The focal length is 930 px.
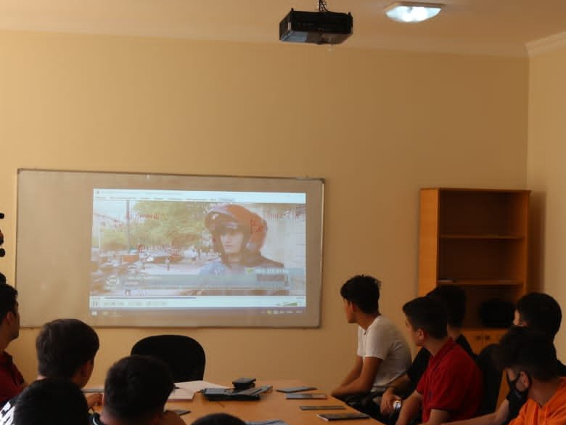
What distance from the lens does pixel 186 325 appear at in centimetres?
713

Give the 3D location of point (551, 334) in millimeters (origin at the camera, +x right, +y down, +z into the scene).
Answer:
(1275, 580, 4357)

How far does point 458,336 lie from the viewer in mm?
4819

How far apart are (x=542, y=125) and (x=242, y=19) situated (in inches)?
100

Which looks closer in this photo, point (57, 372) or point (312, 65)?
point (57, 372)

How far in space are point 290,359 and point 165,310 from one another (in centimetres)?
105

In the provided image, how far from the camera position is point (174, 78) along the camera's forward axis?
712cm

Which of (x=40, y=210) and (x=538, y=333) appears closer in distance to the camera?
(x=538, y=333)

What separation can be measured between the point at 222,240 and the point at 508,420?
3549 mm

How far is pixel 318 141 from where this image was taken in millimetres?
7327

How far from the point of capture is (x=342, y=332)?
735 centimetres

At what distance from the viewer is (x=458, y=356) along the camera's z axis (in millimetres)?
4407

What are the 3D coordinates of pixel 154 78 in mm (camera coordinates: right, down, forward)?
(-960, -1002, 7092)

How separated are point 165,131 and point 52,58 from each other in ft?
3.16

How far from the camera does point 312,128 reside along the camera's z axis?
732cm

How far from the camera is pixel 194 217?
7.15 metres

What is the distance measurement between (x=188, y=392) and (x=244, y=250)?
2490mm

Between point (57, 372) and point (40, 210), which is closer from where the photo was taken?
point (57, 372)

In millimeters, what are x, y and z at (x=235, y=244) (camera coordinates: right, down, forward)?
(-366, 247, 7216)

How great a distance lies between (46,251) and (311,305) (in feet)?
6.72

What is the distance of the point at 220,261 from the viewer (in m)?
7.20
